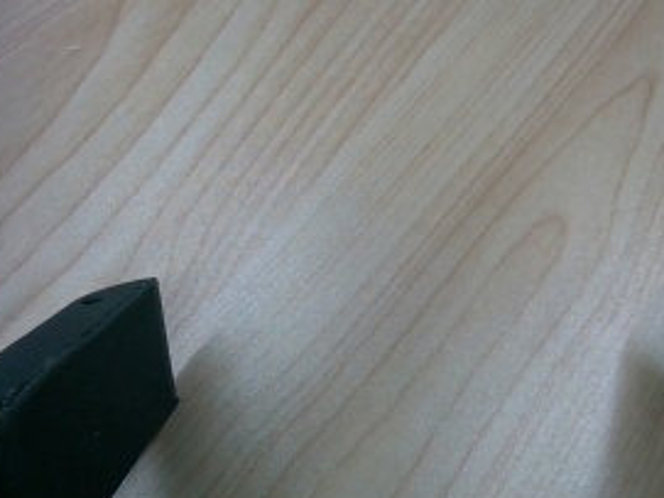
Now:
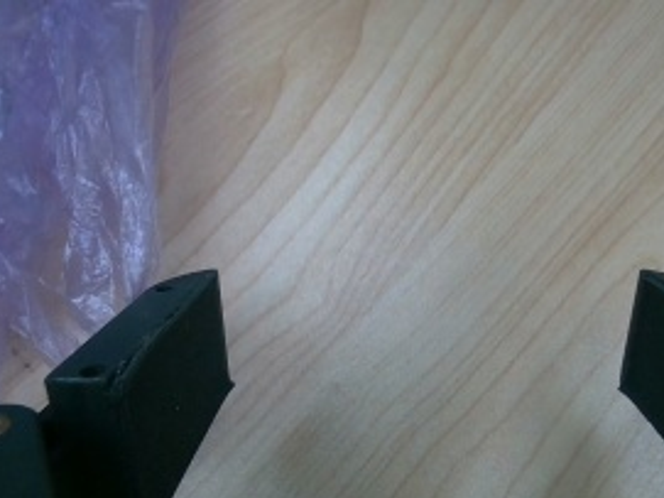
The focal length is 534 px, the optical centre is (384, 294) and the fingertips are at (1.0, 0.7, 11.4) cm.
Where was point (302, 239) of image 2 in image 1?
[139, 204]
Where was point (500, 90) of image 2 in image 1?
[383, 21]
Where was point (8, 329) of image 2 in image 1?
out of view
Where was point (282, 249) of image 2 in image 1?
[113, 217]
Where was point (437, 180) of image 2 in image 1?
[307, 128]
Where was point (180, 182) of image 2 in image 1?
out of view
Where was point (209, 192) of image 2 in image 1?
[19, 149]
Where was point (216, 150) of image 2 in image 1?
[31, 96]
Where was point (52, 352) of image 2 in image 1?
out of view
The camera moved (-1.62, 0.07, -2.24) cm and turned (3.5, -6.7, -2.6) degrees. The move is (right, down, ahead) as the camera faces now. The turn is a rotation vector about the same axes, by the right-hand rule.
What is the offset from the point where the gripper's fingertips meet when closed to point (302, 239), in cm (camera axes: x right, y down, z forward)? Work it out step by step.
Same point in image 1: (139, 204)
Lens distortion: small
Corrected for the turn = (139, 204) rotated by (-3.5, 6.7, 2.6) degrees = (216, 231)
Shift in x = 216 - 302 = -86 px
Pixels from centre = 216 - 384 = -168 px
Depth = (focal length × move right - pixels from centre × move ahead) / shift = (534 × (-1.62) - (-168) × (-2.24)) / (-86) = (-865.08 - 376.32) / (-86) = -1241.4 / (-86) = 14.4 cm
Right of the camera = (x - centre x) × depth / focal length = (302 - 384) × 14.4 / 534 = -2.2 cm
Down from the camera = (y - centre y) × depth / focal length = (239 - 294) × 14.4 / 534 = -1.5 cm
From the fingertips = (right, down, depth) - fingertips = (-2.2, -1.5, 14.4) - (1.0, 0.7, 11.4) = (-3.2, -2.2, 3.0) cm
Would the fingertips close on that exact spot? no
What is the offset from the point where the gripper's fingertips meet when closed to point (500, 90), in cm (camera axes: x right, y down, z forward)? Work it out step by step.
Same point in image 1: (383, 21)
Lens distortion: small
Corrected for the turn = (383, 21) rotated by (-3.5, 6.7, 2.6) degrees = (456, 61)
Shift in x = 456 - 500 = -44 px
Pixels from centre = 456 - 384 = 72 px
Depth = (focal length × move right - pixels from centre × move ahead) / shift = (534 × (-1.62) - 72 × (-2.24)) / (-44) = (-865.08 - (-161.28)) / (-44) = -703.8 / (-44) = 16.0 cm
Right of the camera = (x - centre x) × depth / focal length = (500 - 384) × 16.0 / 534 = 3.5 cm
Down from the camera = (y - centre y) × depth / focal length = (90 - 294) × 16.0 / 534 = -6.1 cm
From the fingertips = (right, down, depth) - fingertips = (3.5, -6.1, 16.0) - (1.0, 0.7, 11.4) = (2.5, -6.8, 4.6) cm
Would the fingertips close on that exact spot? no
